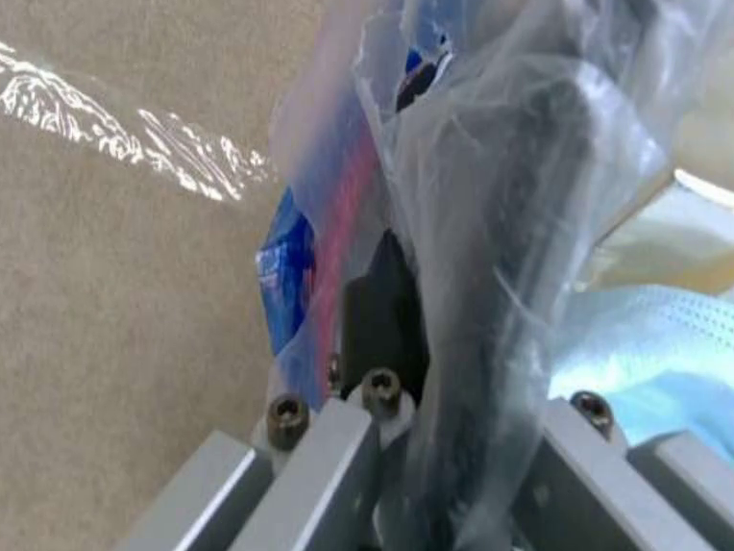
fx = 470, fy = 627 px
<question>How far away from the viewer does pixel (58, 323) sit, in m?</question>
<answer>0.378 meters.</answer>
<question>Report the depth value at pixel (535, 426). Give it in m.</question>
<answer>0.084 meters.</answer>
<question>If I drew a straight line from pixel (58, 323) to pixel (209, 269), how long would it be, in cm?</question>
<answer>12.4 centimeters.</answer>
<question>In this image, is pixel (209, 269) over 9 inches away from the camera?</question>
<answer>Yes.</answer>
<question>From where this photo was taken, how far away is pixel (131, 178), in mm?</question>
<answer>396 millimeters.</answer>
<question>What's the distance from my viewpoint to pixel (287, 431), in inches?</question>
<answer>3.7 inches.</answer>
